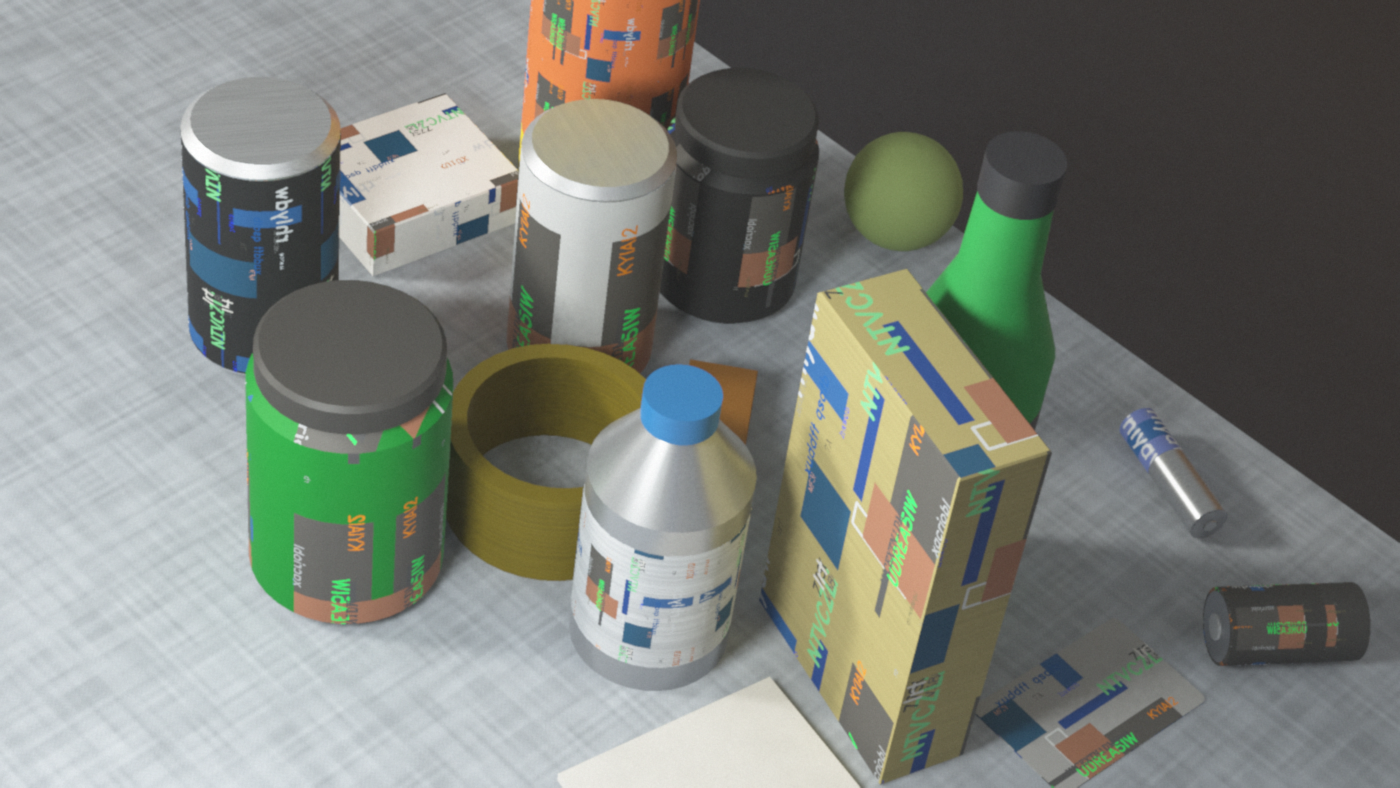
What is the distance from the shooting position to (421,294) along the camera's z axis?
3.927 feet

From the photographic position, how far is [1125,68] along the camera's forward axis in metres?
2.43

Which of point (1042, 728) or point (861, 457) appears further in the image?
point (1042, 728)

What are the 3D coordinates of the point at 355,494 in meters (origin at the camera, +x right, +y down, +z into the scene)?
(-0.132, 0.038, 0.993)

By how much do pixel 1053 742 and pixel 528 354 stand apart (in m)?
0.27

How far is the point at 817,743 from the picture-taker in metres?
1.03

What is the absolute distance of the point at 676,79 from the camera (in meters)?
1.18

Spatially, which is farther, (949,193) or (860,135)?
(860,135)

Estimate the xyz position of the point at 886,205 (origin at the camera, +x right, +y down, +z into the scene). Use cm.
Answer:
(8.7, -8.8, 121.7)

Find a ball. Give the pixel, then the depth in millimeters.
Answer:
[903,191], 1214 millimeters

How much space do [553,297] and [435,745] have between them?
0.690 feet

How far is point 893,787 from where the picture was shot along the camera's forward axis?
102.6 centimetres

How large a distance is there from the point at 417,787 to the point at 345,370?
0.16 meters

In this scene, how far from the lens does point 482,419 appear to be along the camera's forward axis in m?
1.11

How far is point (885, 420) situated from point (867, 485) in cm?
3.6

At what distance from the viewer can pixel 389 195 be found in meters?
1.20

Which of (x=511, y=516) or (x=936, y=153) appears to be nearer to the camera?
(x=511, y=516)

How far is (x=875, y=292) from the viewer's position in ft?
3.17

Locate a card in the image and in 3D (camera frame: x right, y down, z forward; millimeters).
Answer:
(1088, 705), at (159, 128, 1066)
